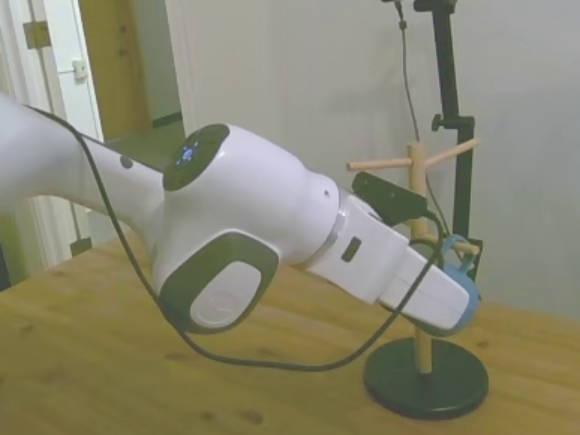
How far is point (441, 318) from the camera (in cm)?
48.0
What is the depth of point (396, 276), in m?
0.475
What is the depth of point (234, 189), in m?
0.456
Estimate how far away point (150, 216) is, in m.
0.560
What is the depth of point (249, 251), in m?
0.456
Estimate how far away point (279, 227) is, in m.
0.477
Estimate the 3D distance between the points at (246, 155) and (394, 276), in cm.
15.6
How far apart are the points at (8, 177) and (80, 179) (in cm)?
12.1
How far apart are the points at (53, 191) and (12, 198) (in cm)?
8.4
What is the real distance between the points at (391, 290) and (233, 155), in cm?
16.9
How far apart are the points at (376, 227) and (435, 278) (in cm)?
6.1
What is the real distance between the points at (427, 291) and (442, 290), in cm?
1.3
